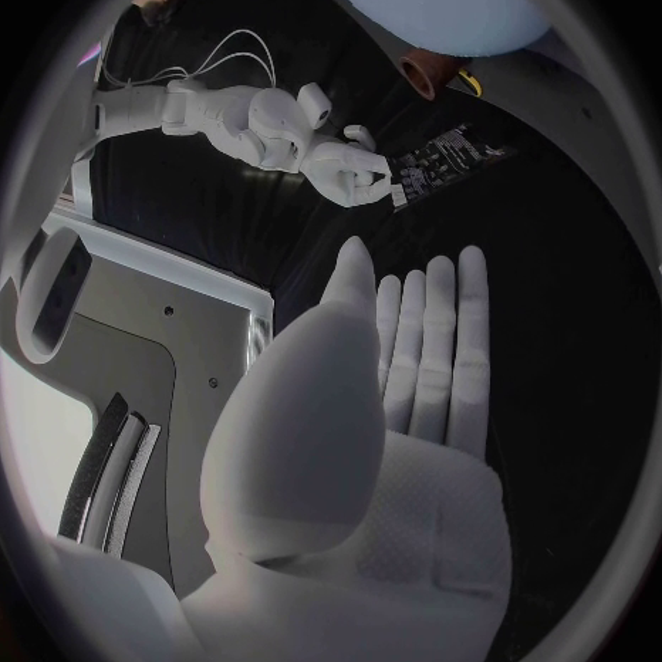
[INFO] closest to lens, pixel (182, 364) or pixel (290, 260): Pixel (182, 364)
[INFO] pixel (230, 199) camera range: 42.5 inches
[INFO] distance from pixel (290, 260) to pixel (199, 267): 31.1 inches
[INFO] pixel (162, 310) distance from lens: 42.1 inches
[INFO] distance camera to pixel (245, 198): 43.1 inches
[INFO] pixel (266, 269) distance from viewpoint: 63.3 inches
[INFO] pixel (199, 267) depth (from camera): 53.8 inches
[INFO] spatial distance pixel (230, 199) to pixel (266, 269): 23.7 inches
